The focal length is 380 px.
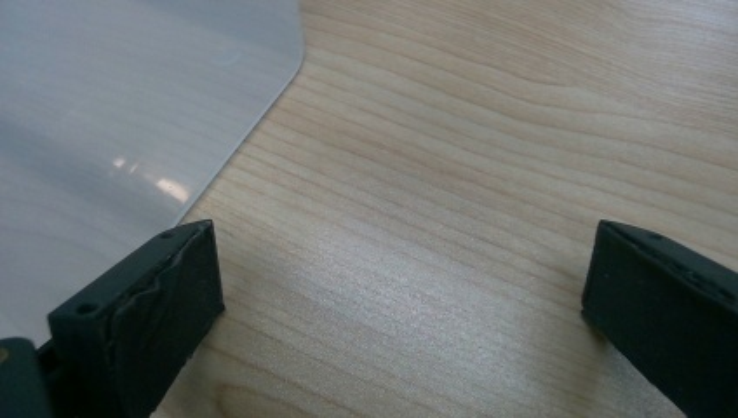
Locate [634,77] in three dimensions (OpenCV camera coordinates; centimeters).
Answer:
(9.4, -4.6, 13.3)

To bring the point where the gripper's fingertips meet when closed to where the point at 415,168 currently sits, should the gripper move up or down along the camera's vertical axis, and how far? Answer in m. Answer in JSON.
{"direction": "up", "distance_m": 0.019}

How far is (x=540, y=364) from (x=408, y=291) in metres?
0.037

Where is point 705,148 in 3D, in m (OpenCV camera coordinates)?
(0.107, -0.019, 0.119)

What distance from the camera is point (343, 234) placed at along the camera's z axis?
108 mm

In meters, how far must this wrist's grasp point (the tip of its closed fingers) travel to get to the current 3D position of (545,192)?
0.046

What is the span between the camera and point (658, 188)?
0.113 meters

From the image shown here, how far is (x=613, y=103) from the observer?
0.418ft

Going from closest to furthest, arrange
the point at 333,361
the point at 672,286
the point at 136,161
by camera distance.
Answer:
the point at 672,286
the point at 333,361
the point at 136,161

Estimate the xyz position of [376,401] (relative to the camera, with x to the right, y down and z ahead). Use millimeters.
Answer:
(2, 46, 90)

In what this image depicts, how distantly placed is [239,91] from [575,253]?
11.8cm

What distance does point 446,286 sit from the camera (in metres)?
0.102

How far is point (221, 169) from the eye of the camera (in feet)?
0.383

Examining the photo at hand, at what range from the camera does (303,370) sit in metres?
0.093

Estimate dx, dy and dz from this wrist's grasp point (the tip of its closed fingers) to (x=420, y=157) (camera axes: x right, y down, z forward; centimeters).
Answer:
(0.7, -2.3, 0.7)

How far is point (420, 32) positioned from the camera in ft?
0.471

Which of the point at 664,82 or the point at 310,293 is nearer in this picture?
the point at 310,293

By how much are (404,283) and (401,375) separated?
0.023 meters

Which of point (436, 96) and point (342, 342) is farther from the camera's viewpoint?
point (436, 96)

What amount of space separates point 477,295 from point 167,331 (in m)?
0.073

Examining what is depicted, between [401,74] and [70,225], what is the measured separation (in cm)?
11.3

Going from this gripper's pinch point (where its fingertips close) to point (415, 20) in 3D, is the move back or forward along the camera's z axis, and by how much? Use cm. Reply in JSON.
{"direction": "forward", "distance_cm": 3.4}

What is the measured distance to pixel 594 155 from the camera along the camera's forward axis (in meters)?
0.119

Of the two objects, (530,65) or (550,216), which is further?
(530,65)

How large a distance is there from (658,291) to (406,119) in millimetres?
84

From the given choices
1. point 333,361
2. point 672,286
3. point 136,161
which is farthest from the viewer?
point 136,161

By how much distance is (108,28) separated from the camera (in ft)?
0.471
